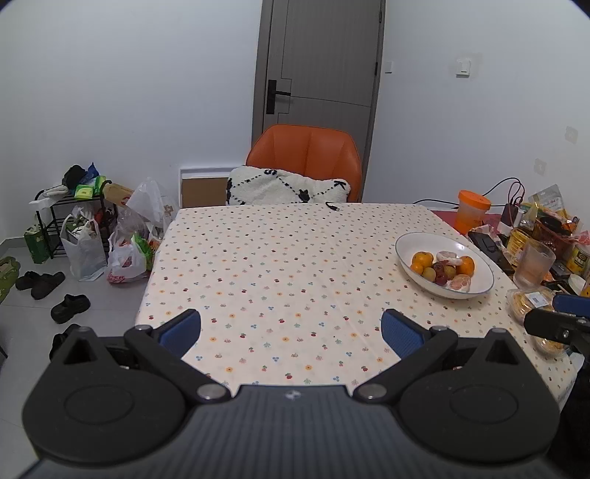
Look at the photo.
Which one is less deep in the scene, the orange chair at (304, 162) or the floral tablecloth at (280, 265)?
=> The floral tablecloth is closer to the camera.
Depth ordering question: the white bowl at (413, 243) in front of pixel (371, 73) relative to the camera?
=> Yes.
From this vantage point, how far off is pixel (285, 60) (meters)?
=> 1.494 meters or so.
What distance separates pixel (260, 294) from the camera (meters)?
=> 0.399 meters, roughly.
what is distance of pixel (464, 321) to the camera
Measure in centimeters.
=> 36.4 centimeters from the camera.
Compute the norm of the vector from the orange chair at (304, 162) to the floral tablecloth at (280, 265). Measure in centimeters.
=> About 78.2 centimeters apart.
